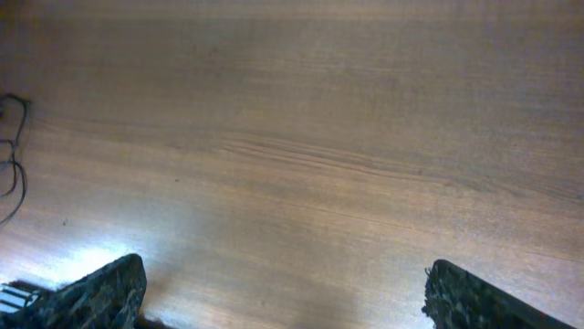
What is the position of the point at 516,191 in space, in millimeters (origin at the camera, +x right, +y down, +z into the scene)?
(324, 39, 418)

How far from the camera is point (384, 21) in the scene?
51.3 cm

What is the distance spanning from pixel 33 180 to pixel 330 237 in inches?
25.38

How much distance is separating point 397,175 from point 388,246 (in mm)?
108

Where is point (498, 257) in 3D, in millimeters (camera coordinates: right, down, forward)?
(292, 130, 409)

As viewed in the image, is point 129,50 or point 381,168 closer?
point 381,168

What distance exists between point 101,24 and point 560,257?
950 millimetres

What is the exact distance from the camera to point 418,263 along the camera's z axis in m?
0.43

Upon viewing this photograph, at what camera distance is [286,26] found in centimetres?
55.7

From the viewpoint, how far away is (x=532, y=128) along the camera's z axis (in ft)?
1.41

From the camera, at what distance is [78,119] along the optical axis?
635 mm

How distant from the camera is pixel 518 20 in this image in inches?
18.15

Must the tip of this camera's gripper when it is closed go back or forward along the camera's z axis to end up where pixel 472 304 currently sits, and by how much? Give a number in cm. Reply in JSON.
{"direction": "back", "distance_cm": 2.2}

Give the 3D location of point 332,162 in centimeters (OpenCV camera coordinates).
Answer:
(7.1, -0.2, 48.8)

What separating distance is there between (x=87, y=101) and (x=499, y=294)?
2.519 feet

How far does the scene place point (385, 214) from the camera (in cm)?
45.4

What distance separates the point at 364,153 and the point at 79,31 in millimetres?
706

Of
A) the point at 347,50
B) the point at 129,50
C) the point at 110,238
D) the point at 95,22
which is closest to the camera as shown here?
the point at 347,50

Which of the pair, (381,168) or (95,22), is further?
(95,22)

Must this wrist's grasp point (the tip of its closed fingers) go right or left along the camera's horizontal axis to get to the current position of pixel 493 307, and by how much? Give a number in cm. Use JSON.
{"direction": "right", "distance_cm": 4.6}

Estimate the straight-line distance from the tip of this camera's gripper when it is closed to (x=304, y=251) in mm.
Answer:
393

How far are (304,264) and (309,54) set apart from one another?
36.3 cm

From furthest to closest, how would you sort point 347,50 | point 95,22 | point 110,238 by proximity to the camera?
1. point 95,22
2. point 110,238
3. point 347,50

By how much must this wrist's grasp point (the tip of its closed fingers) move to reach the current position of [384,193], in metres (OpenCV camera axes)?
(0.148, 0.011, 0.366)

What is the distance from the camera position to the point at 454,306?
0.265 ft

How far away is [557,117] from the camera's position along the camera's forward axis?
1.390 feet
